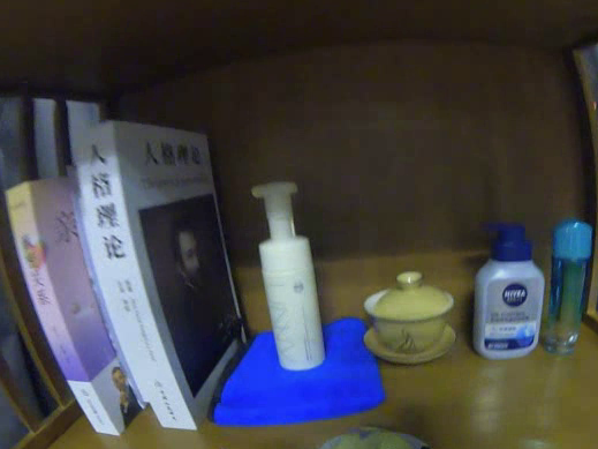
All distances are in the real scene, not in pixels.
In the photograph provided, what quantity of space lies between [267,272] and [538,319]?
0.815ft

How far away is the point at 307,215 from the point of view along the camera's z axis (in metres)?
0.403

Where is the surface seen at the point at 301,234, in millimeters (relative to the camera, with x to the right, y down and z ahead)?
(2, 12, 406)

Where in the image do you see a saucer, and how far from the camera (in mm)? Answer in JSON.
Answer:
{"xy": [417, 357], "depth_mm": 302}

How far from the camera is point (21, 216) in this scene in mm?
229

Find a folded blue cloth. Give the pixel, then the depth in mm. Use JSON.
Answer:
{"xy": [301, 382], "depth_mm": 273}

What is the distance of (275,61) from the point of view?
0.394 metres

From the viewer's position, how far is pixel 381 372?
309mm

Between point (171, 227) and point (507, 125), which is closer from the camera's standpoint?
point (171, 227)

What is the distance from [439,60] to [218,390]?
43.7 centimetres

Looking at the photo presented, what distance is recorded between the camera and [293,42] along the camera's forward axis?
36.1 cm

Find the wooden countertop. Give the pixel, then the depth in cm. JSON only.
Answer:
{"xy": [564, 434], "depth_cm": 17.2}

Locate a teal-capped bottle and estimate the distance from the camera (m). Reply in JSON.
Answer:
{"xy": [566, 284], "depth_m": 0.272}

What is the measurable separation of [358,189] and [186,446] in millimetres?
318

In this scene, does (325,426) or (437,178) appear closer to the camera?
(325,426)

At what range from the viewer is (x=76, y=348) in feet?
0.785

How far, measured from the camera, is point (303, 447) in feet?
0.717

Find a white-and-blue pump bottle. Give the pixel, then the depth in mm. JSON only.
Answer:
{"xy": [508, 297], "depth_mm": 281}

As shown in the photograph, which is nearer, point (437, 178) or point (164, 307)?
point (164, 307)

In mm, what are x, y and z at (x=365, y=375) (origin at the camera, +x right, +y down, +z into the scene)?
(52, 134, 270)

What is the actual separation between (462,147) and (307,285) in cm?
23.0

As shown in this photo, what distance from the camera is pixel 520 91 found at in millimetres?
340

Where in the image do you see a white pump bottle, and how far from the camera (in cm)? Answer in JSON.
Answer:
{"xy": [292, 278], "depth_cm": 30.7}
